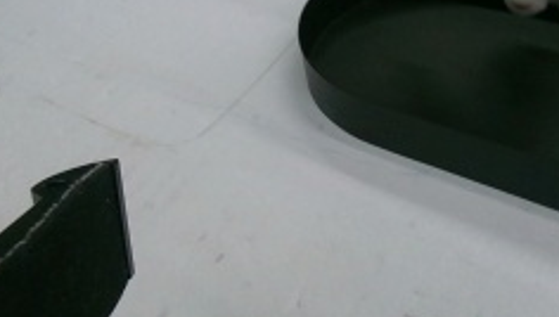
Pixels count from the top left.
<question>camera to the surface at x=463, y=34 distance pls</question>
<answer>302mm</answer>
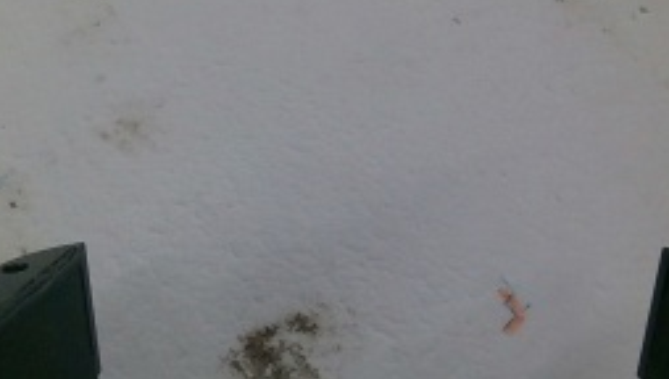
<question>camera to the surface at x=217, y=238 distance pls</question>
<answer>138mm</answer>
